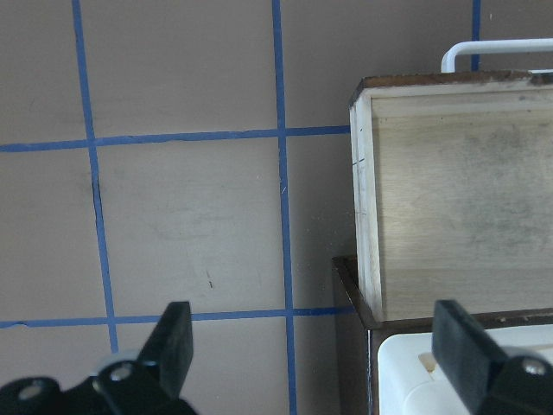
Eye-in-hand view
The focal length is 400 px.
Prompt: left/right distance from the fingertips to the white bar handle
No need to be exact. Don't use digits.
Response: Twenty centimetres to the right.

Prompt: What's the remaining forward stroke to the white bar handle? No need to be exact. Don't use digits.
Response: Twenty-four centimetres.

